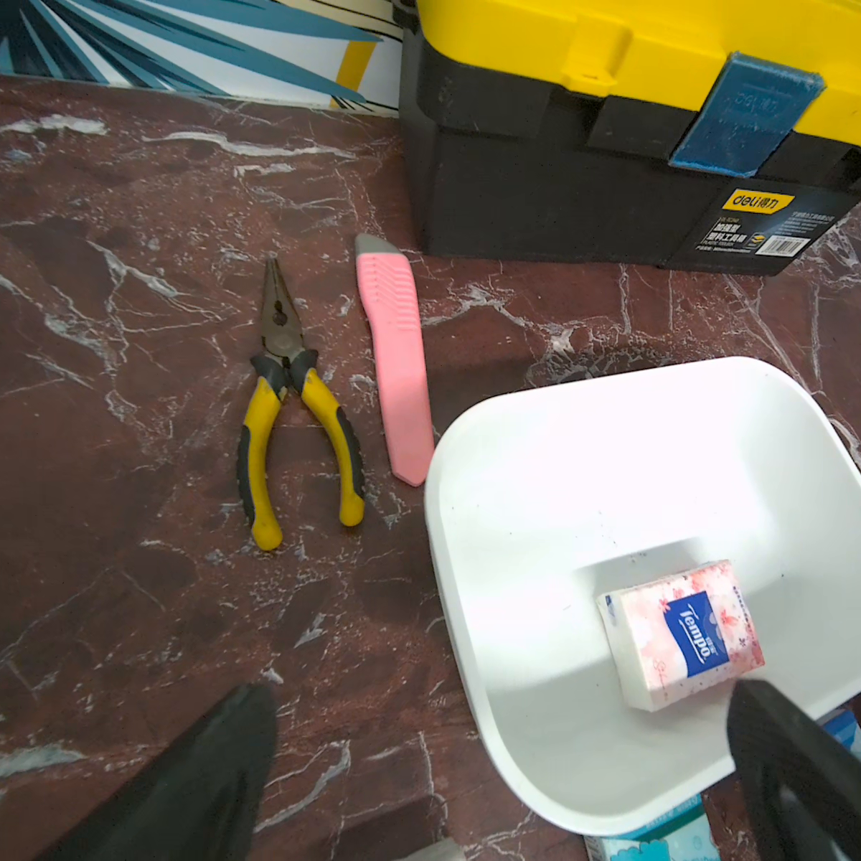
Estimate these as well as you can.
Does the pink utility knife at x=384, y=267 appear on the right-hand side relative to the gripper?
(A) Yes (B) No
B
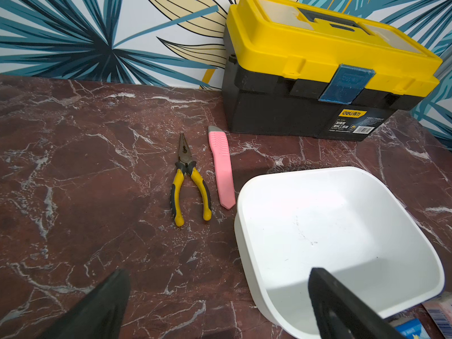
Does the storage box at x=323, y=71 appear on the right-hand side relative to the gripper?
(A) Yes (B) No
A
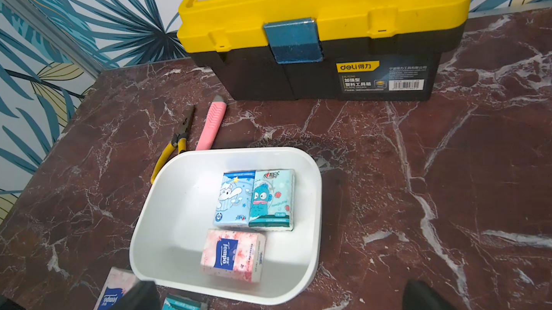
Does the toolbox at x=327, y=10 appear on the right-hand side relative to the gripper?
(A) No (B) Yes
B
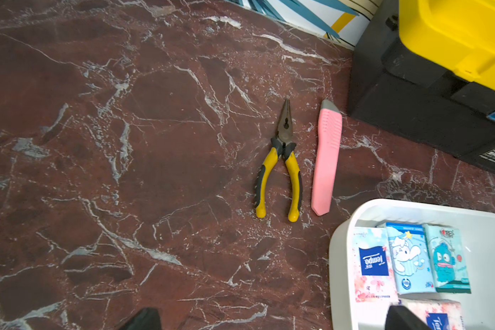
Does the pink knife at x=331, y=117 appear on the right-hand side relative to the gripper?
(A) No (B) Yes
B
